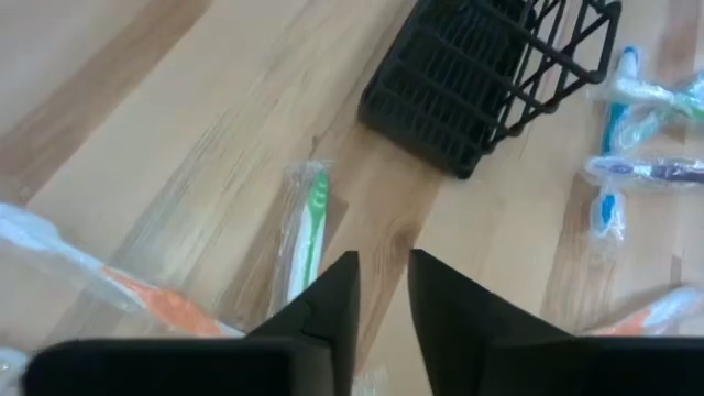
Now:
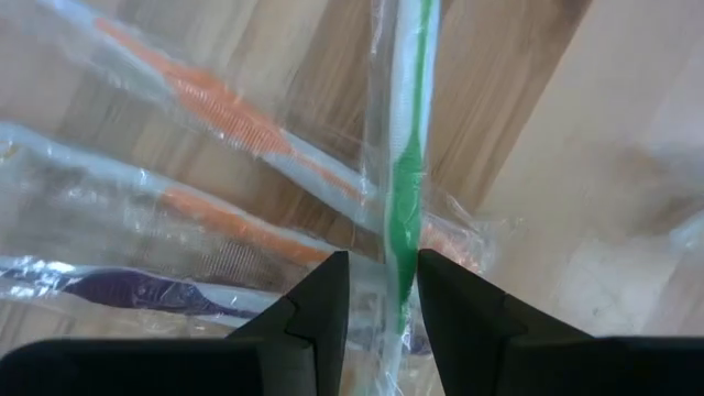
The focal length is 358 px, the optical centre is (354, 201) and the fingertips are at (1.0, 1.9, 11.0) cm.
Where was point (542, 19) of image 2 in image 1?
[385, 253]
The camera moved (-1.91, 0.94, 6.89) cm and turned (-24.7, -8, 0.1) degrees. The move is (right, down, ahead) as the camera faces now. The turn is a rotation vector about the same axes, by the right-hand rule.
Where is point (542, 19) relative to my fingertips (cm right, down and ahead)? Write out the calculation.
Same point in image 1: (385, 253)
Lens distortion: small
Without the rotation = (385, 253) rotated by (24.7, 8, -0.1) degrees = (439, 94)
Shift in x = 439 − 542 = -103 px
Pixels from centre = 439 − 354 = 85 px
Depth = (focal length × move right − pixels from centre × move ahead) / shift = (358 × (-1.91) − 85 × 6.89) / (-103) = (-683.78 − 585.65) / (-103) = -1269.43 / (-103) = 12.3 cm
Right of the camera ≈ 6.6 cm
Down from the camera ≈ -6.4 cm
Offset = (right, down, depth) − fingertips = (6.6, -6.4, 12.3) − (1.0, 1.9, 11.0) = (5.6, -8.3, 1.3) cm
Between the fingers? no
